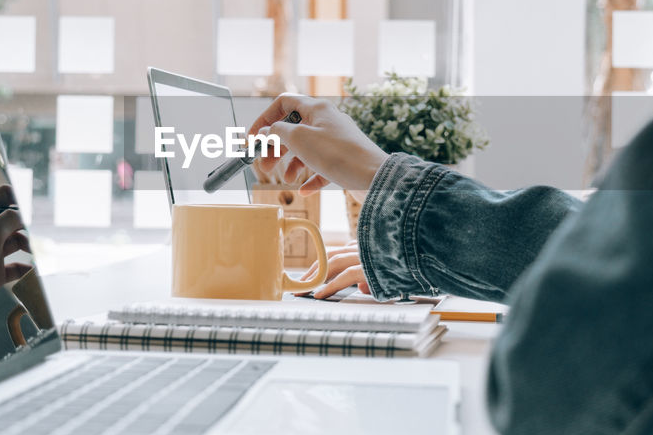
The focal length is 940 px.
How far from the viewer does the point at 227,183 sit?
1.31 meters

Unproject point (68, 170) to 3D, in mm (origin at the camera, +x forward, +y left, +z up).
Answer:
(2107, 582, 107)

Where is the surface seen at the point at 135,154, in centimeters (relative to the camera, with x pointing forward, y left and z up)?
(212, 43, 14)

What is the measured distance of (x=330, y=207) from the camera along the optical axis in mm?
2085

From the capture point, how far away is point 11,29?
2038 millimetres

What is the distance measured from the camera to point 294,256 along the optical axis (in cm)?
146

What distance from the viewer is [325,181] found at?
116cm

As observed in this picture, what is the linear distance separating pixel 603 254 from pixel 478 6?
5.28 feet

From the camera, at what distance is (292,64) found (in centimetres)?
205

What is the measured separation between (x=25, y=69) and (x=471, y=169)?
100 cm

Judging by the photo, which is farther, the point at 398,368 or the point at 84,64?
the point at 84,64

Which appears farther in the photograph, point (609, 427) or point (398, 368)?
point (398, 368)

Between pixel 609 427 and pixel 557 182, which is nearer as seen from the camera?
pixel 609 427

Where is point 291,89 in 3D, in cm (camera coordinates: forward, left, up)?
(202, 8, 28)

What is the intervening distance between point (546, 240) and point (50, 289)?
645 mm

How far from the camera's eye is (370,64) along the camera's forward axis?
2.03 metres

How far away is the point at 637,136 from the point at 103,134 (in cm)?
179

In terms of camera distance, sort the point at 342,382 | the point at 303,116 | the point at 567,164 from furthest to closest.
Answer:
1. the point at 567,164
2. the point at 303,116
3. the point at 342,382

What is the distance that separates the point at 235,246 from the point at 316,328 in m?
0.24

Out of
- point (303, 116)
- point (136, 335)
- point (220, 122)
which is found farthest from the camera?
point (220, 122)

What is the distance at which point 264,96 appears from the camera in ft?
6.61

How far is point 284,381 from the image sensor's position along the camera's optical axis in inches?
23.1

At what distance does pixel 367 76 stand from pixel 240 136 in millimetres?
698
